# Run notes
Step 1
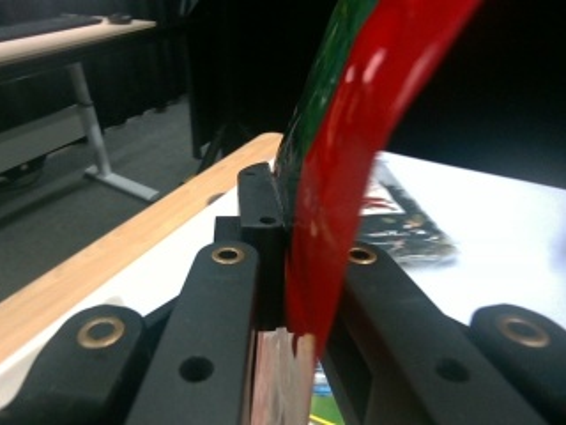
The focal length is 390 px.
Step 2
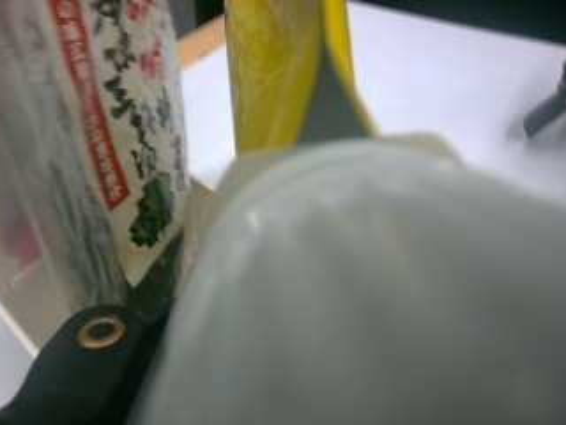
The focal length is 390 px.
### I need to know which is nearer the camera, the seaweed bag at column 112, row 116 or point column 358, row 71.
seaweed bag at column 112, row 116

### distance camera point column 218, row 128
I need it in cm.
41.0

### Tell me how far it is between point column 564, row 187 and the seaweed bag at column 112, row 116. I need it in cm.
38.7

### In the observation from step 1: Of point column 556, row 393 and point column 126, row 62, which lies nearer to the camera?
point column 556, row 393

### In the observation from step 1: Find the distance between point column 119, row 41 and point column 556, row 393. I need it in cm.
144.8

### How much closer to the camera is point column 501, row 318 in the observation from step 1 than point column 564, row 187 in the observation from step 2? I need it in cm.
29.8

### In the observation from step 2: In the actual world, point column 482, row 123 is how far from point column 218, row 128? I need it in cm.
28.0

